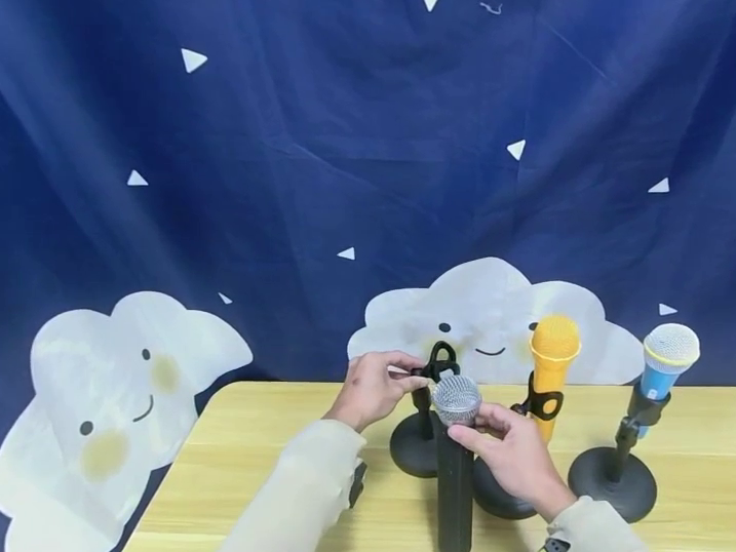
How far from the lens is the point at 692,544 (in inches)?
18.93

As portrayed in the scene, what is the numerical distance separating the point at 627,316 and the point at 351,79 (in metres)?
0.48

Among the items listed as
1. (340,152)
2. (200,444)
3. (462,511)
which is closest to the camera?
(462,511)

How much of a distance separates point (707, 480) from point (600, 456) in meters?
0.14

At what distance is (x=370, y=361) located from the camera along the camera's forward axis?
0.54 meters

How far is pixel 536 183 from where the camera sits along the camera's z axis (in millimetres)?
516

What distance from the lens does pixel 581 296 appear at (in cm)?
62.0

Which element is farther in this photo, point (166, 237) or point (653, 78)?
point (166, 237)

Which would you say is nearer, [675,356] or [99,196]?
[675,356]

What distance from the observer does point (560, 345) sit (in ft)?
1.41

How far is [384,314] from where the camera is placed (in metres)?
0.71

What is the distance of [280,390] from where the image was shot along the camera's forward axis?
83.0 cm

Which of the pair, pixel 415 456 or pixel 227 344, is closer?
pixel 415 456

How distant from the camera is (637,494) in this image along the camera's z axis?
1.767ft

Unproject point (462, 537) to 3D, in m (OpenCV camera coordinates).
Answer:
(0.102, 0.320, 0.496)

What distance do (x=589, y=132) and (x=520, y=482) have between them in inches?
15.34

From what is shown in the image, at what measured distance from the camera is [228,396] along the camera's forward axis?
0.82m

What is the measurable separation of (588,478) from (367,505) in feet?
0.95

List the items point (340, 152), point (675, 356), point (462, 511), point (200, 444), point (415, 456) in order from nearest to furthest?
point (675, 356) < point (462, 511) < point (340, 152) < point (415, 456) < point (200, 444)

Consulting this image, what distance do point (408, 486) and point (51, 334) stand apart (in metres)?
0.46

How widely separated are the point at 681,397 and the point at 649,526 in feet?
0.80

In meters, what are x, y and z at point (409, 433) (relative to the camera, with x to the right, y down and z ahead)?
(0.060, 0.254, 0.680)

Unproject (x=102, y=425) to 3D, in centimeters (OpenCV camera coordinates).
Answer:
(-32.0, 20.7, 64.6)
